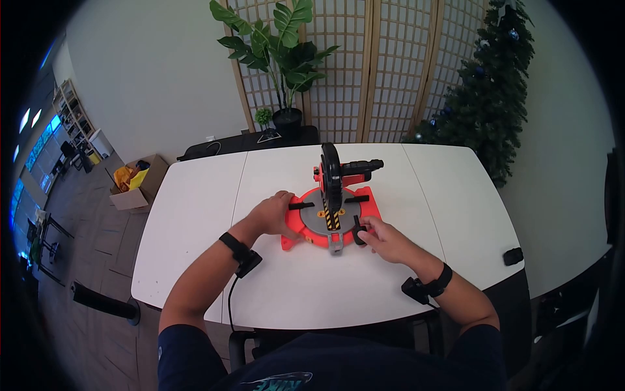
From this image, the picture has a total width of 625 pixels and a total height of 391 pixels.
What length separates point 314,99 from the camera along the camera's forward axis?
45.85 inches

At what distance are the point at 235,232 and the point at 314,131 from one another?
1076 mm

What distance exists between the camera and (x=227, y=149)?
1217mm

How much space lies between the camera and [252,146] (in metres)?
1.203

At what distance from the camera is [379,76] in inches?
40.15

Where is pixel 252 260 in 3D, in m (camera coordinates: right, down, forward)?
(-0.139, 0.133, 0.401)

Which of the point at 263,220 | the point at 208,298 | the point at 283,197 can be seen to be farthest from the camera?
the point at 283,197

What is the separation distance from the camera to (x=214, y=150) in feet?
3.966

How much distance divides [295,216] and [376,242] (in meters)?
0.214

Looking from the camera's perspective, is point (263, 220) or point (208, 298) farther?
point (263, 220)

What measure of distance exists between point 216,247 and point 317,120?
3.785 ft

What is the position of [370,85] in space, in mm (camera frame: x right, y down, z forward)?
(331, -701, 1069)

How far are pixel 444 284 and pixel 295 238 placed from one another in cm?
33.4

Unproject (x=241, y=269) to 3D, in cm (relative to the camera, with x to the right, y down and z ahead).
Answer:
(-15.9, 14.9, 38.4)

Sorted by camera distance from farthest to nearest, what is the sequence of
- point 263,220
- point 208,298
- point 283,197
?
point 283,197 > point 263,220 > point 208,298

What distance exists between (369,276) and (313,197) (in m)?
0.247

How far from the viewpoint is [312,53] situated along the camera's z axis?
929 mm

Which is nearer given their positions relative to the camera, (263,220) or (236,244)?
(236,244)

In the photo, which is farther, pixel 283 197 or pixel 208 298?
pixel 283 197

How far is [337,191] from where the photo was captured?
35.9 cm

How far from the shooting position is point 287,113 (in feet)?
3.634

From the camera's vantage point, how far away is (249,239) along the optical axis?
0.381 meters

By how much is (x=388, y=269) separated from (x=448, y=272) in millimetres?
172
